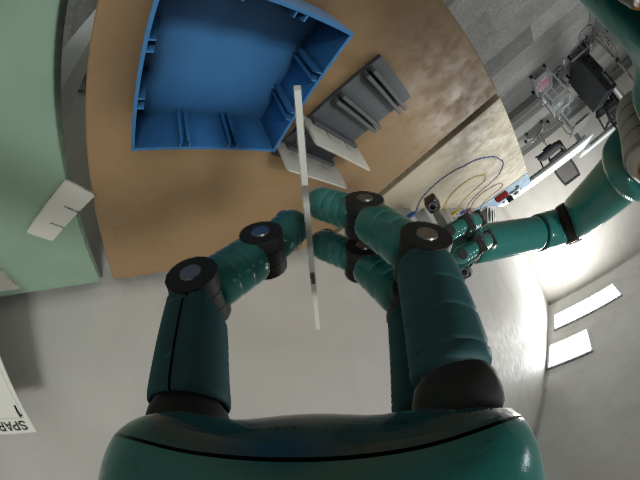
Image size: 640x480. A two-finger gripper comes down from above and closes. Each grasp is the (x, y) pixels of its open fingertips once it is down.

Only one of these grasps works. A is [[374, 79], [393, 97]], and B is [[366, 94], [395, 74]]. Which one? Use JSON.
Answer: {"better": "B", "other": "too_narrow"}

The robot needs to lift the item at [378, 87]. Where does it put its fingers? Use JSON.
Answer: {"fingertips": [[374, 98], [396, 81]]}

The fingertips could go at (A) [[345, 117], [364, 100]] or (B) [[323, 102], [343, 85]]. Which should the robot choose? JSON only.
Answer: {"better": "A", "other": "off_balance"}

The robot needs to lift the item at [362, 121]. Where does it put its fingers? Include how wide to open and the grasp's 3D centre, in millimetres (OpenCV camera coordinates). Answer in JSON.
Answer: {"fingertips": [[347, 120], [369, 102]], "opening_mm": 36, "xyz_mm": [48, -160, 298]}

